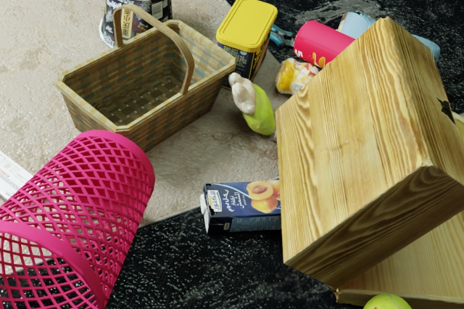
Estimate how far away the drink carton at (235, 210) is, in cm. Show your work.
Edge pixels: (200, 208), (280, 203)
True span ≈ 11.2 cm
Span in the image = √((280 - 200)² + (208 - 203)²) = 80 px
Focal length ≈ 670 px
Distance from the camera = focal length · true span / span in the image = 670 · 11.2 / 80 = 93.8 cm
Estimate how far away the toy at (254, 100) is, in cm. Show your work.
Edge pixels: (234, 72), (272, 134)
True span ≈ 11.5 cm
Span in the image = √((272 - 234)² + (134 - 72)²) = 73 px
Distance from the camera = focal length · true span / span in the image = 670 · 11.5 / 73 = 105.5 cm
